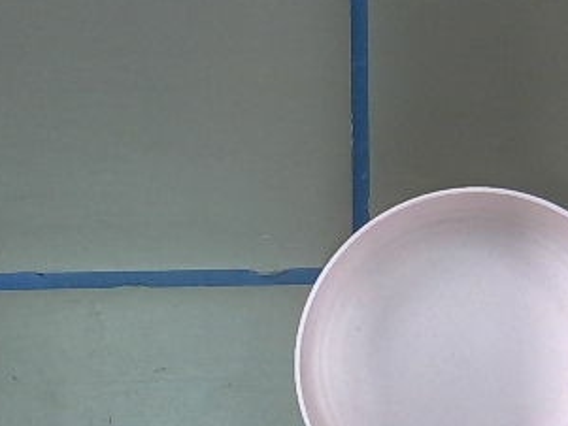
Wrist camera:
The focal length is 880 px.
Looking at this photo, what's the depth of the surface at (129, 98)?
0.518 meters
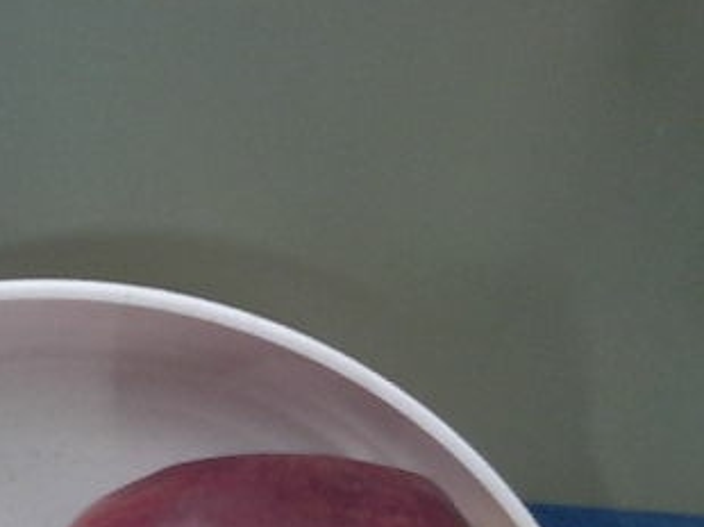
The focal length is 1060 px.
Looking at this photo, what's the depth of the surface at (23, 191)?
0.193 meters
